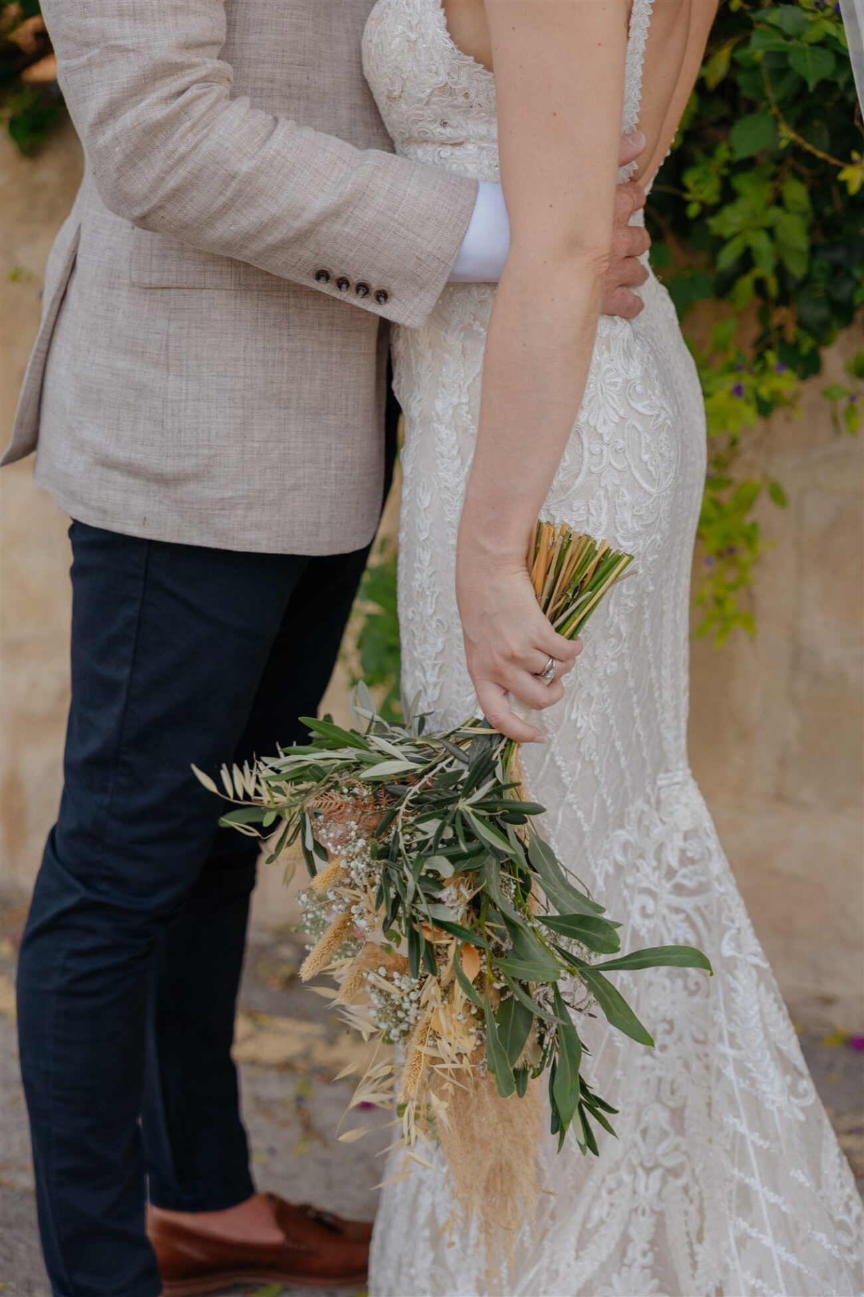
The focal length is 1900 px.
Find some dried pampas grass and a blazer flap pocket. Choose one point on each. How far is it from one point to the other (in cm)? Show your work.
Dried pampas grass: at (492, 1157), depth ≈ 160.1 cm
Blazer flap pocket: at (191, 266), depth ≈ 163.1 cm
Gap in the image plane ≈ 79.9 cm
Depth gap = 163.1 - 160.1 = 3.0 cm
Distance = sqrt(gap in the image plane^2 + depth gap^2) = sqrt(79.9^2 + 3.0^2) = 80.0 cm
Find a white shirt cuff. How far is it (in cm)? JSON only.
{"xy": [484, 239], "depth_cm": 156.9}
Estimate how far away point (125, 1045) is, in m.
1.772
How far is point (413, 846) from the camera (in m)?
1.495
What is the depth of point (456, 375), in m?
1.635
